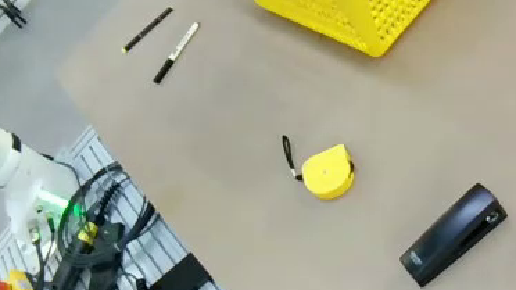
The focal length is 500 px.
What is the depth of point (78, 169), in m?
1.075
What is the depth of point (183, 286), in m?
0.797
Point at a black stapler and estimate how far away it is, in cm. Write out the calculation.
Location: (479, 211)
Endpoints: (409, 272), (494, 198)
Size in the image = sqrt((494 - 409)^2 + (272 - 198)^2) = 113 px
Real size: about 11.0 cm
Depth = focal length * real size / size in the image = 500 * 11.0 / 113 = 48.7 cm
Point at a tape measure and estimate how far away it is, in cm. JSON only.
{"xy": [328, 172], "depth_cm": 59.3}
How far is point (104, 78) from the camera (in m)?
0.951
